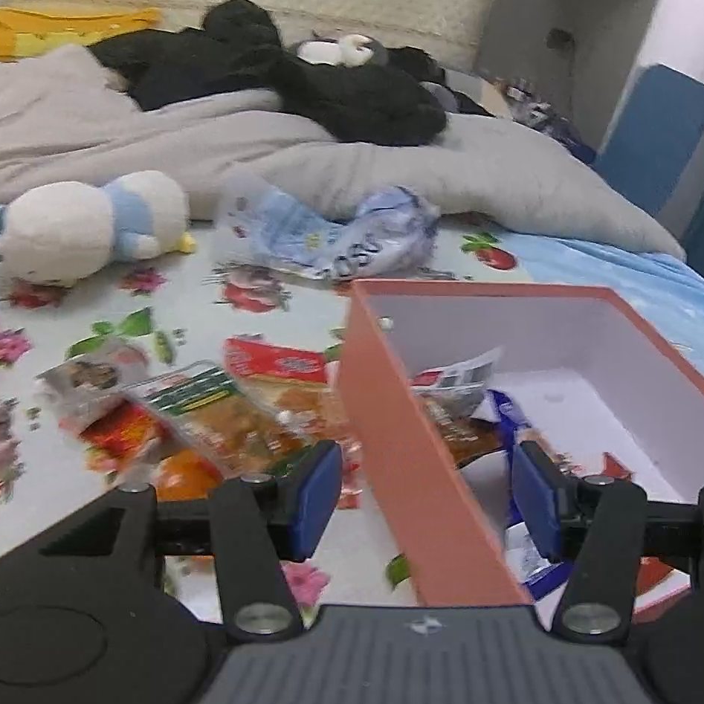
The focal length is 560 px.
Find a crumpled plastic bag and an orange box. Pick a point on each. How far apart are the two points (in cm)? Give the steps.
Crumpled plastic bag: pixel (349, 241), depth ≈ 66.6 cm
Orange box: pixel (482, 291), depth ≈ 54.6 cm
Difference in the image plane ≈ 16.4 cm
Depth difference = 66.6 - 54.6 = 12.0 cm
Distance = √(difference in the image plane² + depth difference²) = √(16.4² + 12.0²) = 20.3 cm
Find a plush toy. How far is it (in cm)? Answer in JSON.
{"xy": [81, 226], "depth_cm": 48.1}
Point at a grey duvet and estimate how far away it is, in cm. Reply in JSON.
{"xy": [59, 133], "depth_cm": 68.3}
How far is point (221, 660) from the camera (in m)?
0.053
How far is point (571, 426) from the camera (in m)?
0.581
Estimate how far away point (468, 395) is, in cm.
47.8
